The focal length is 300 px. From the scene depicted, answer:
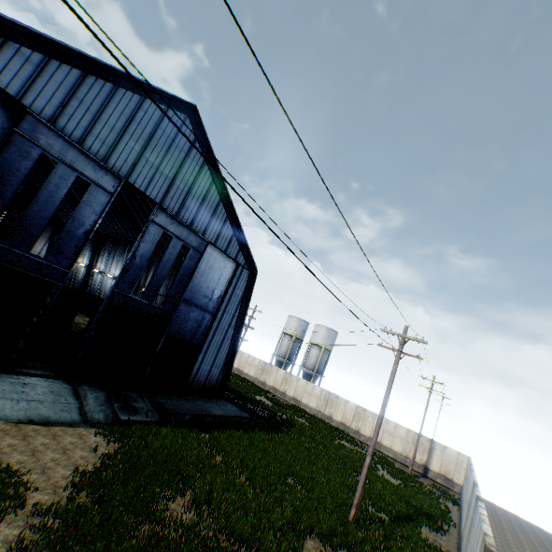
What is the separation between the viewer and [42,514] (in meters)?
7.62

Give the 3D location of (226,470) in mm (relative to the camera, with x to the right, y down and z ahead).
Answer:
(-2326, 8999, 13956)

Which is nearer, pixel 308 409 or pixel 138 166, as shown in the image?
pixel 138 166

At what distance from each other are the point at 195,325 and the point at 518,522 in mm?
36218

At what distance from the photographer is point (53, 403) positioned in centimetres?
1300

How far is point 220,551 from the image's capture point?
29.4 ft

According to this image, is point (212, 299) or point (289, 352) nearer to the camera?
point (212, 299)

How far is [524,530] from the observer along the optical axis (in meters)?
27.7

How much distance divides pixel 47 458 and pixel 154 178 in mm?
13767

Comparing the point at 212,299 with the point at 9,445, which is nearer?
the point at 9,445

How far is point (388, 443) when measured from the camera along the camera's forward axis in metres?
35.1

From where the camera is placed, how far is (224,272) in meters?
23.0

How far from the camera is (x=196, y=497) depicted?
35.2 feet

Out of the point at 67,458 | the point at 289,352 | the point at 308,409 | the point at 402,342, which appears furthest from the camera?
the point at 289,352

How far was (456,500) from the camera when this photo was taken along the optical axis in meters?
26.7

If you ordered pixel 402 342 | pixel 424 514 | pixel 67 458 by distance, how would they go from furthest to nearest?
pixel 424 514 > pixel 402 342 > pixel 67 458

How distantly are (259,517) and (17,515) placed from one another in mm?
7249

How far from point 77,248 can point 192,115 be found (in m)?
10.5

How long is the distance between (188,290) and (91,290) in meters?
29.1

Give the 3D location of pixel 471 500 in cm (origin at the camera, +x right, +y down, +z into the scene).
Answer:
(939, 1081, 1487)

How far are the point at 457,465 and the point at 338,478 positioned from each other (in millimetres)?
20750

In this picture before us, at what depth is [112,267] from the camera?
39.4m

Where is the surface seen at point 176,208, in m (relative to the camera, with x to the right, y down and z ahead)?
(-6.29, -4.25, 18.63)
